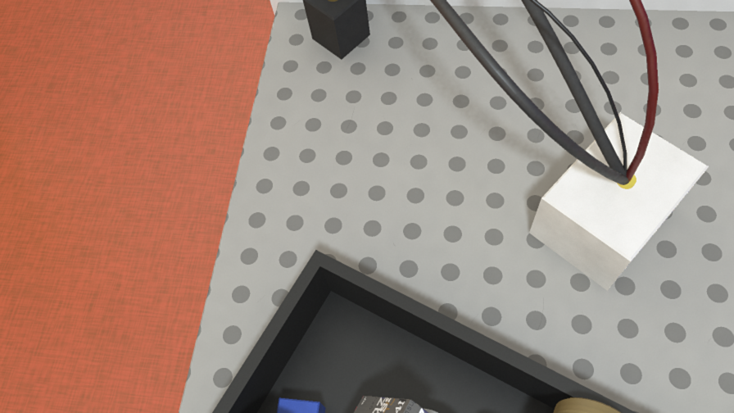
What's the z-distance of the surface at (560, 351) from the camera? 23.3 in
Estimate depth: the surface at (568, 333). 23.6 in
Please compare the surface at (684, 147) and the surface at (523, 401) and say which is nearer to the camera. the surface at (523, 401)
